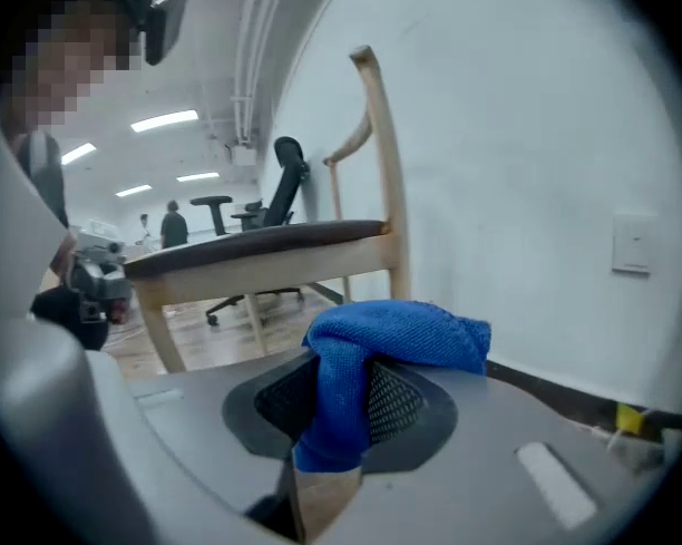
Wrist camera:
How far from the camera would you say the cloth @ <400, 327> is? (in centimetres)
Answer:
about 8.0 cm
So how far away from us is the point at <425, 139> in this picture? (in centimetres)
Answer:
about 35.2 cm
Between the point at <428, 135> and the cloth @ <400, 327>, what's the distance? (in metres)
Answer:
about 0.509 m
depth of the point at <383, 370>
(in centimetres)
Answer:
about 7.8 cm
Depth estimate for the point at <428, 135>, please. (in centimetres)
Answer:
about 33.8 cm
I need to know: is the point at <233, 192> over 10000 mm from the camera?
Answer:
no
